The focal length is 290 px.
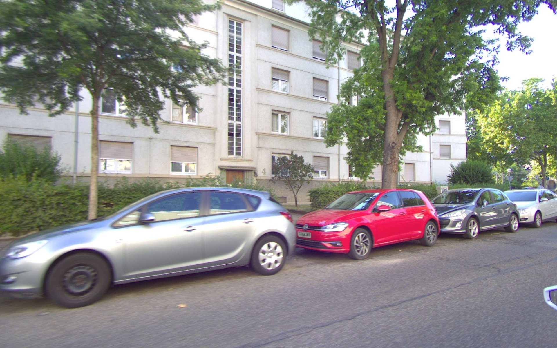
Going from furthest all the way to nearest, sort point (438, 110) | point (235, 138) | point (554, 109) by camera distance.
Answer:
point (554, 109), point (235, 138), point (438, 110)

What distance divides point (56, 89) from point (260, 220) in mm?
7702

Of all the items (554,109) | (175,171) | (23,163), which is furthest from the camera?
(554,109)

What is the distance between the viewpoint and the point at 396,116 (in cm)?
1402

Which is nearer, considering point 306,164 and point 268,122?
point 306,164

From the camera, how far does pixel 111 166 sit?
15.5m

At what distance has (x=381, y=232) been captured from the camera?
20.6ft

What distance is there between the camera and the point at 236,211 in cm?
476

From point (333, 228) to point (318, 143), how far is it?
17.2 m

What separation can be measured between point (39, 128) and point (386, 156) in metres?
16.9

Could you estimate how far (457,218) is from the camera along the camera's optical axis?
831 cm

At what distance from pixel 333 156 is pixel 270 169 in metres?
5.75

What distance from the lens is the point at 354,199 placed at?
26.4 ft

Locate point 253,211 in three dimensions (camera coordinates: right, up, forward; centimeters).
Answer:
(-47, -58, 486)

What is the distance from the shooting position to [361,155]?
51.6 ft

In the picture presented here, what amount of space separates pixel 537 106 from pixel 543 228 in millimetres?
43460

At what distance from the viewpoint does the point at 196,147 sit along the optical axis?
17745 mm

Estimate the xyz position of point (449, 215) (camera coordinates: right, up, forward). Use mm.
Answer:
(4976, -1110, 8414)

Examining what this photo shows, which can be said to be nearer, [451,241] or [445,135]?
[451,241]

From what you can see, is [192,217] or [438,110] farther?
[438,110]

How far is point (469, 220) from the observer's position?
8.60 m

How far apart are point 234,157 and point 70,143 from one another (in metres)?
8.93

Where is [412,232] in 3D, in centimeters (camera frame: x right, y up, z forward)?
(322, -132, 694)
